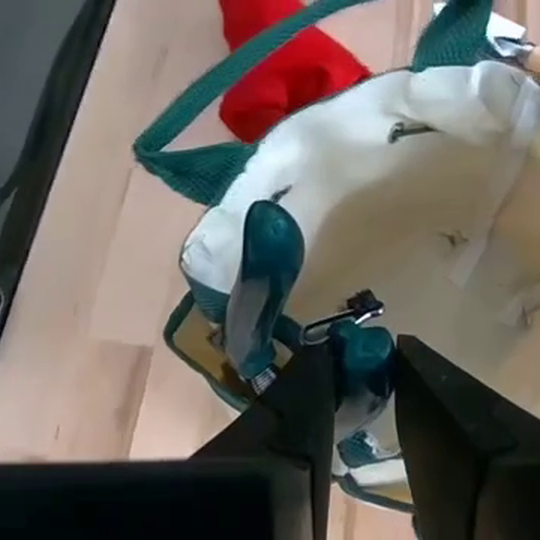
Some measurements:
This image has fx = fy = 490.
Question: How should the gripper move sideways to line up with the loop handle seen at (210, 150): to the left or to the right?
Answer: left

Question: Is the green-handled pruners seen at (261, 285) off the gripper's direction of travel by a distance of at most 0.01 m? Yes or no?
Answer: no

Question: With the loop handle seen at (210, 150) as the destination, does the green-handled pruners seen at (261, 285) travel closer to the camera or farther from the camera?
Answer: farther

